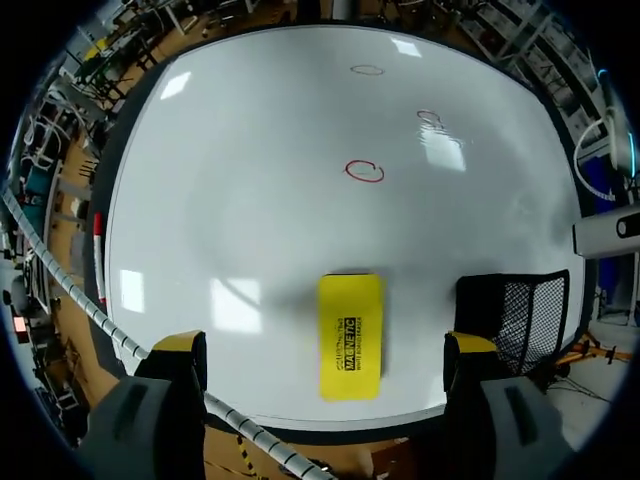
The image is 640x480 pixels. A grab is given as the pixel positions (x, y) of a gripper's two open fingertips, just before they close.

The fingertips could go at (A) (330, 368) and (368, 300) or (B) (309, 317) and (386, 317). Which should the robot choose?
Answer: B

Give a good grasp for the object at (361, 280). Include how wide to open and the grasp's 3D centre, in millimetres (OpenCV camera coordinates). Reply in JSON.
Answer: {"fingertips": [[307, 337], [389, 334]], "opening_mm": 71, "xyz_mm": [20, 78, 167]}

